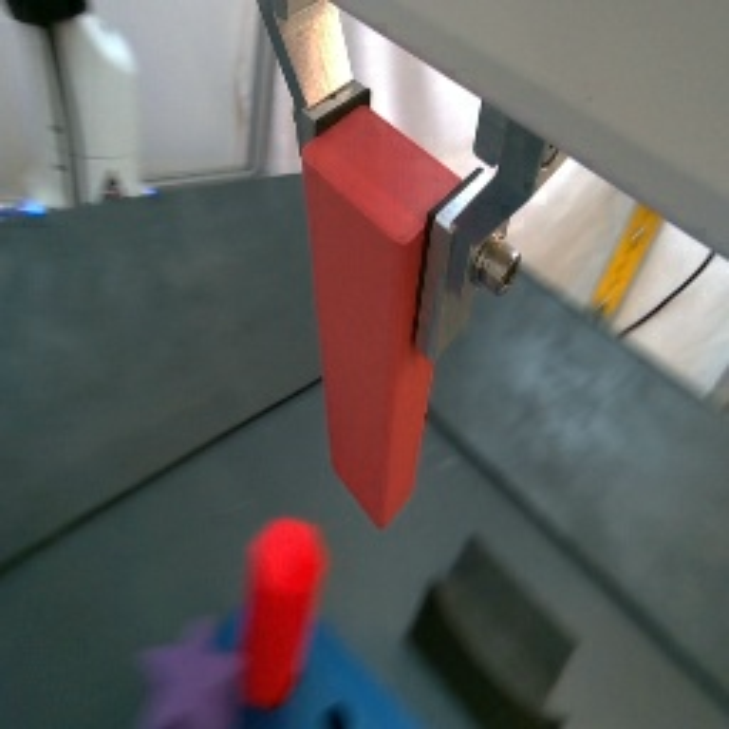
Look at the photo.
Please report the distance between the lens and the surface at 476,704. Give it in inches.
It's roughly 14.5 inches from the lens.
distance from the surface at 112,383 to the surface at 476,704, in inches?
I get 15.4 inches.
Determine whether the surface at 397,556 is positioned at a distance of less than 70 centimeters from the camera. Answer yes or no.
yes
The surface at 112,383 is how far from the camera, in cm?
42.2 centimeters.
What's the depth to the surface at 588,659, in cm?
The surface at 588,659 sits about 44.6 centimeters away.
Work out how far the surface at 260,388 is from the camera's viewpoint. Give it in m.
Roughly 0.537 meters from the viewpoint.
